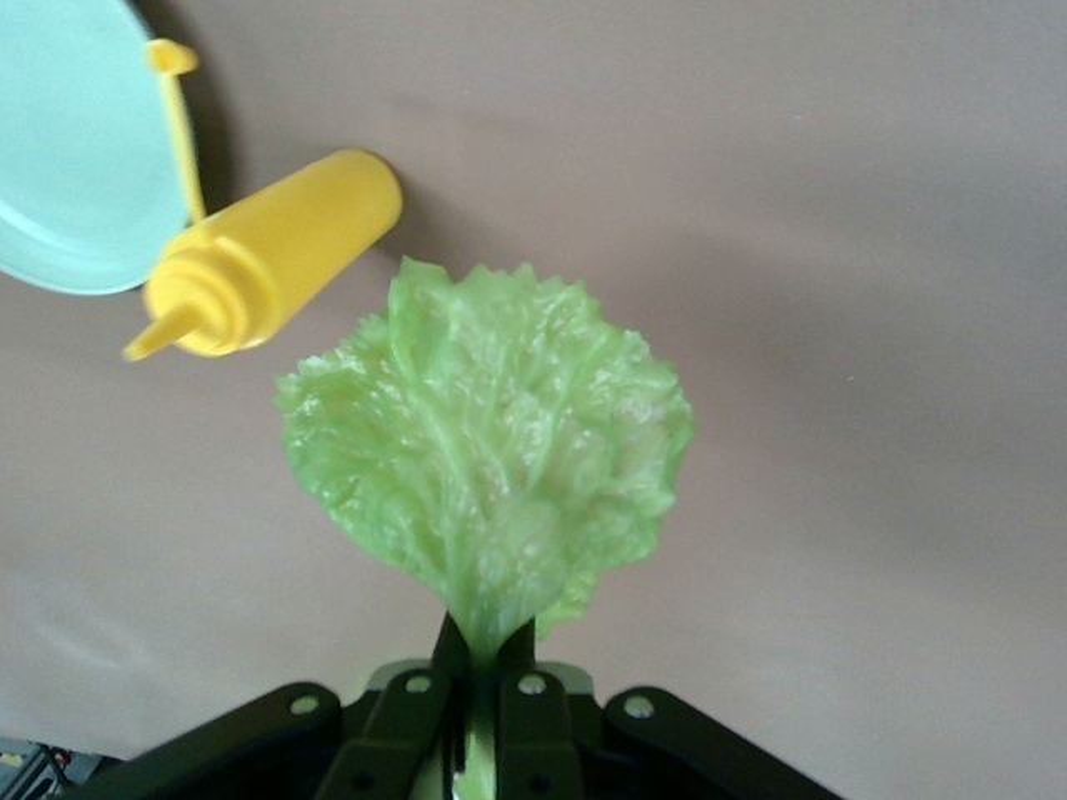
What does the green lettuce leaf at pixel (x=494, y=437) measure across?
0.081 m
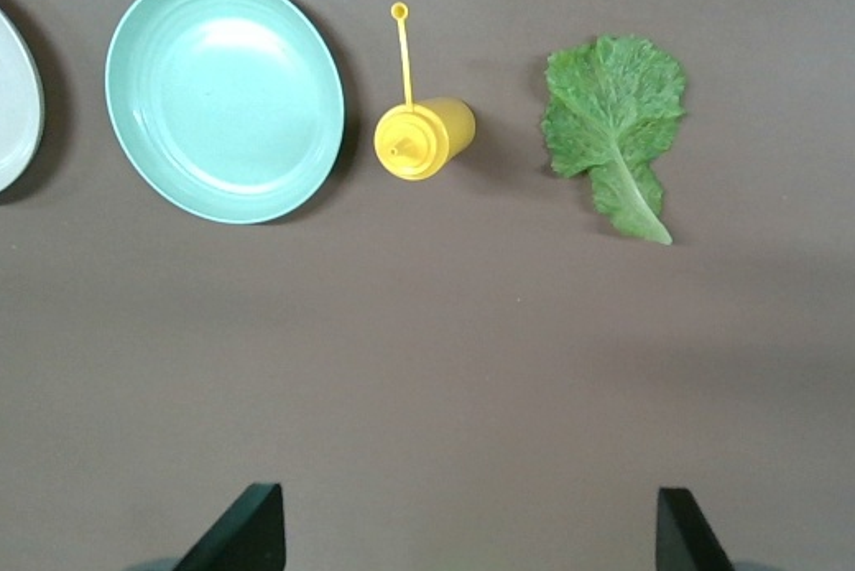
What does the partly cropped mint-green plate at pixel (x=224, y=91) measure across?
0.198 m
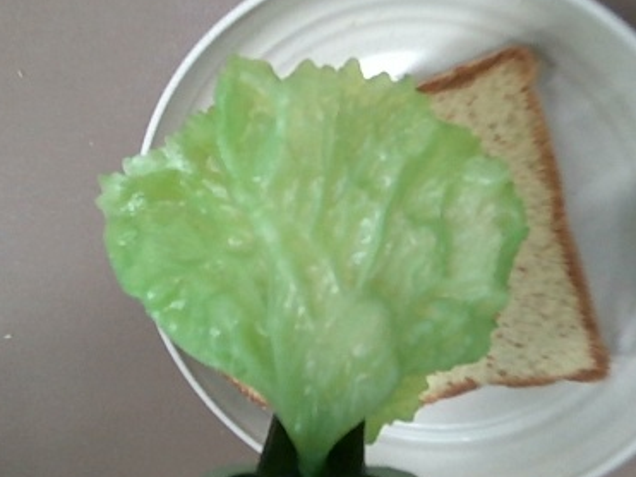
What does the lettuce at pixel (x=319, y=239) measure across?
0.075 m
